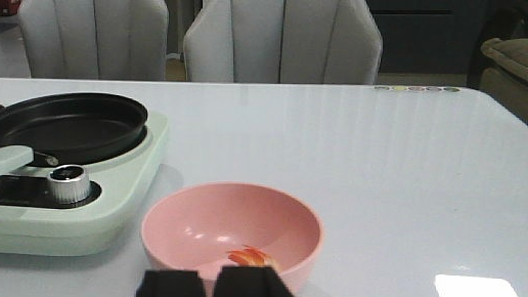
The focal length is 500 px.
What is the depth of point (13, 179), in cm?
42.7
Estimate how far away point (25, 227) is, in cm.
38.2
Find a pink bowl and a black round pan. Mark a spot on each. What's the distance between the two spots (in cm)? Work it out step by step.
Pink bowl: pixel (204, 221), depth: about 42.2 cm
Black round pan: pixel (76, 128), depth: about 55.6 cm
Offset across the image: about 16.5 cm
Depth offset = 55.6 - 42.2 = 13.4 cm
Straight-line distance = sqrt(offset across the image^2 + depth offset^2) = sqrt(16.5^2 + 13.4^2) = 21.3 cm
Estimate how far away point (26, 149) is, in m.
0.412
